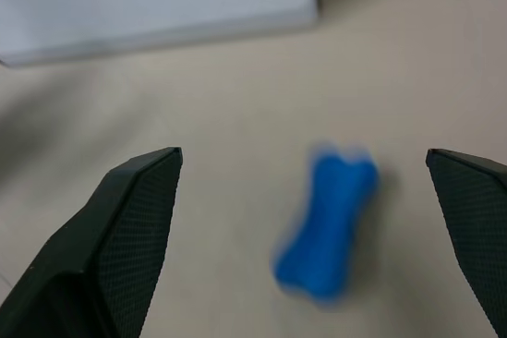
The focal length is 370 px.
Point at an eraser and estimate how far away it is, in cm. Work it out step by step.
Pixel: (326, 219)
Opposite edges: (304, 292), (350, 154)
Size in pixels = √((350 - 304)² + (292 - 154)²) = 145 px
Real size ≈ 6.9 cm
Depth = focal length · real size / size in pixels = 370 · 6.9 / 145 = 17.6 cm
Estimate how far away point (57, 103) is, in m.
0.29
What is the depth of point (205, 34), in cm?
29.4
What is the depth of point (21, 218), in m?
0.23
